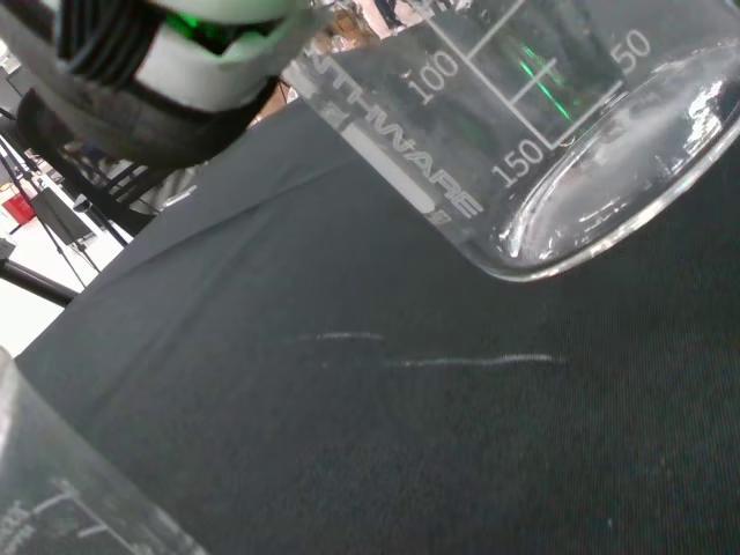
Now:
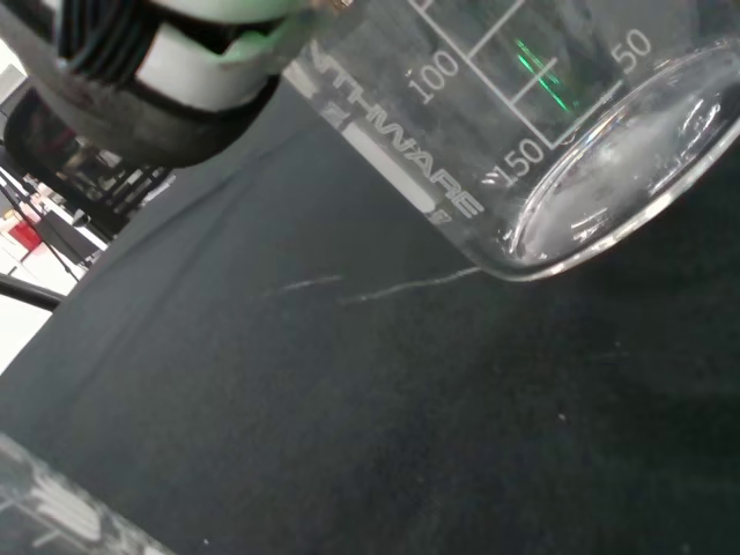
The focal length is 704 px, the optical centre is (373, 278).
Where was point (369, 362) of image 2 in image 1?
[414, 432]
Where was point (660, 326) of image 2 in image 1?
[706, 453]
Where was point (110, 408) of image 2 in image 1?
[136, 428]
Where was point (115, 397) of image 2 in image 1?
[140, 417]
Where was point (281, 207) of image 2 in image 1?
[314, 246]
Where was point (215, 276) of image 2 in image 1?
[245, 307]
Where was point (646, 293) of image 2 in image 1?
[693, 417]
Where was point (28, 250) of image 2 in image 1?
[19, 223]
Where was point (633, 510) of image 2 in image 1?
out of view
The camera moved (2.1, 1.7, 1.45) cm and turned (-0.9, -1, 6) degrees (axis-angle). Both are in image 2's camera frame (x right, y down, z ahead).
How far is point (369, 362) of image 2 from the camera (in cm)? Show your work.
Match in image 1: (414, 432)
Lens distortion: small
With the camera's turn undone = (414, 432) rotated by (0.9, 1, -6) degrees = (441, 415)
Disparity in x = 441 - 369 = 72 px
Pixels from centre = 441 - 373 = 68 px
Depth = (focal length * move right - pixels from centre * move ahead) / disparity = (704 * 2.1 - 68 * 1.45) / 72 = (1478.4 - 98.6) / 72 = 1379.8 / 72 = 19.2 cm
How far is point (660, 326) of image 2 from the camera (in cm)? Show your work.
Match in image 1: (706, 453)
Lens distortion: small
With the camera's turn undone = (706, 453) rotated by (0.9, 1, -6) degrees = (736, 406)
Disparity in y = 406 - 326 = 80 px
Pixels from centre = 406 - 278 = 128 px
Depth = (focal length * move down - pixels from centre * move ahead) / disparity = (704 * 1.7 - 128 * 1.45) / 80 = (1196.8 - 185.6) / 80 = 1011.2 / 80 = 12.6 cm
